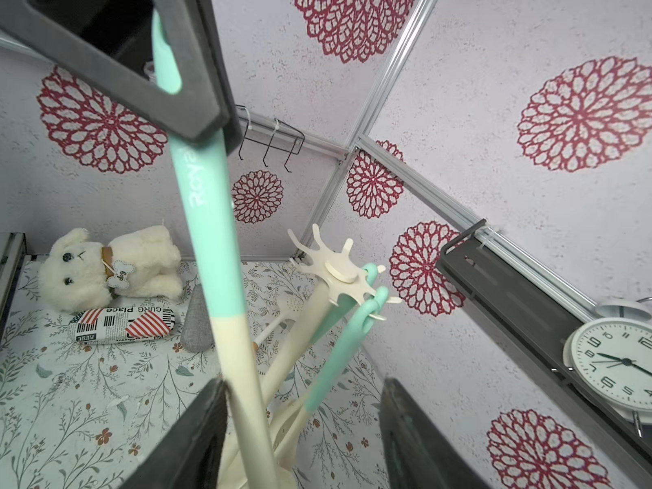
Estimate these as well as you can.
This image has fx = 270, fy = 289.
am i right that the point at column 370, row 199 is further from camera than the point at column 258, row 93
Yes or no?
Yes

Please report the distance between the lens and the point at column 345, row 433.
Roughly 56.5 centimetres

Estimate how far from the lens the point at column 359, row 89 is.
Roughly 75.5 centimetres

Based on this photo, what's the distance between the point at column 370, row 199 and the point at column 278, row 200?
Roughly 27.8 centimetres

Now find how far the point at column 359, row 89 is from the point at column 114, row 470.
Roughly 88.0 centimetres

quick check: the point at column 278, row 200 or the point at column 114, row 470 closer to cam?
The point at column 114, row 470

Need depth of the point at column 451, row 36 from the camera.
Roughly 65.2 centimetres

